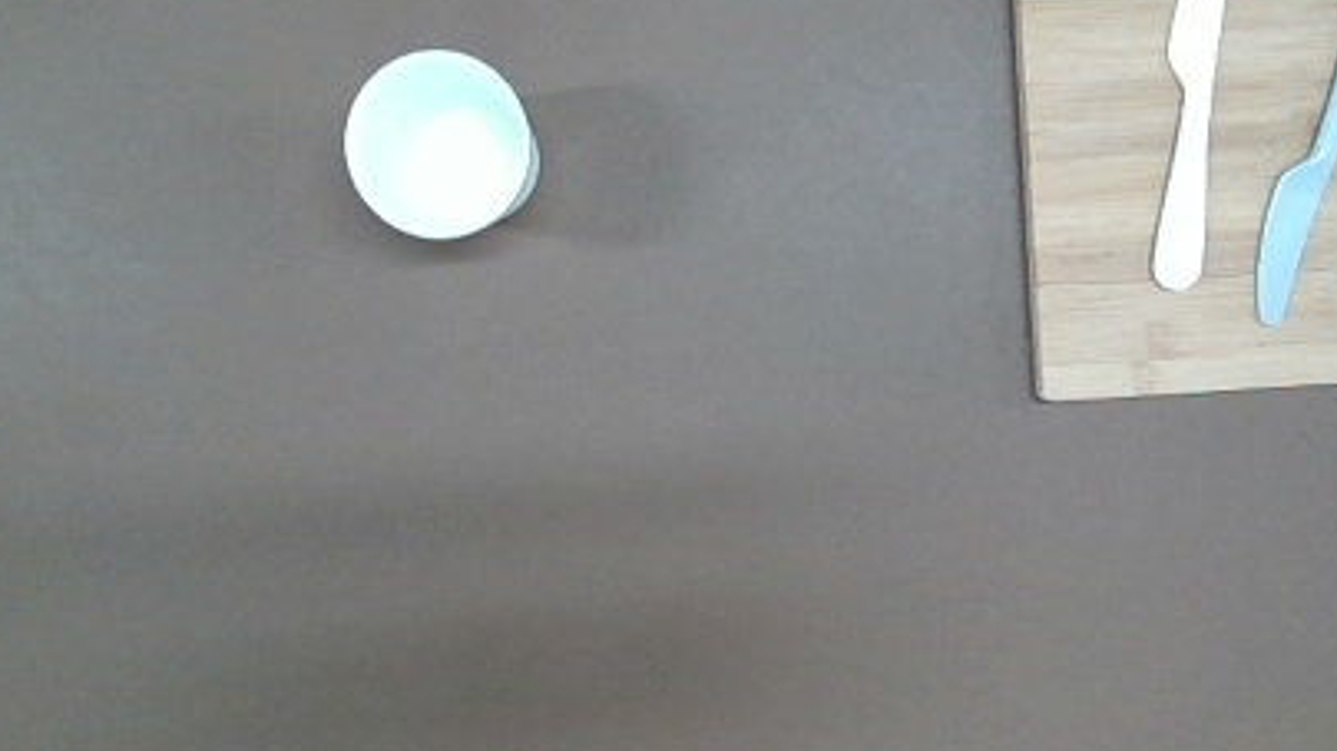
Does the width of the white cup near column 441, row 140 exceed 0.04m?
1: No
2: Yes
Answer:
2
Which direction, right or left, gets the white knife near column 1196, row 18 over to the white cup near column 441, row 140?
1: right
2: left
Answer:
2
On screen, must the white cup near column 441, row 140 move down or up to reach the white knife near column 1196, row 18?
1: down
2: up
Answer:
2
